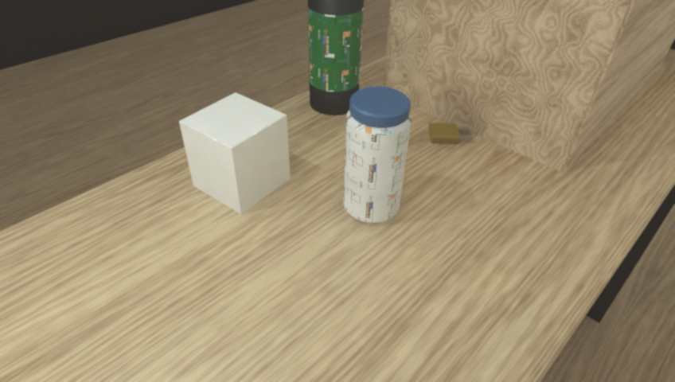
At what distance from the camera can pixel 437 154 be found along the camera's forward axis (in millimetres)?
647

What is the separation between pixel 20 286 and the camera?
0.465m

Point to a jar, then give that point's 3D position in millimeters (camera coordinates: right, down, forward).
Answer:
(376, 153), at (38, -37, 474)

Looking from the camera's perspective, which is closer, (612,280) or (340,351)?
(340,351)

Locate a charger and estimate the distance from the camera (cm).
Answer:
(447, 133), 66.2 cm

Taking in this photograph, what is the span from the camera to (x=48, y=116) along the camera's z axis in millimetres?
2125

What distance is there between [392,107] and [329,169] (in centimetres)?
17.6

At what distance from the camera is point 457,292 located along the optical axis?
46.9 cm

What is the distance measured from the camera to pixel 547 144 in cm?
61.9

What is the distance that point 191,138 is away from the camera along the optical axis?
52.9 centimetres

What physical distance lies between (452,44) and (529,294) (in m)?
0.348

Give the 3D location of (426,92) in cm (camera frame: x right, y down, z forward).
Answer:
(13.2, -14.6, 71.2)

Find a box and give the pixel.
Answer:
[237, 150]

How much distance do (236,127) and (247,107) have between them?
0.146ft

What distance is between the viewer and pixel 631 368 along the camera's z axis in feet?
4.086

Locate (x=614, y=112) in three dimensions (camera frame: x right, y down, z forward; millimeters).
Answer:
(409, -116, 710)

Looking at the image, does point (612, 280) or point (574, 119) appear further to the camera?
point (612, 280)

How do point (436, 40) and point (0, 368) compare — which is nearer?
point (0, 368)

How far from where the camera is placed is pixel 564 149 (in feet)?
1.986

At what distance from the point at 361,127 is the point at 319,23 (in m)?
0.240
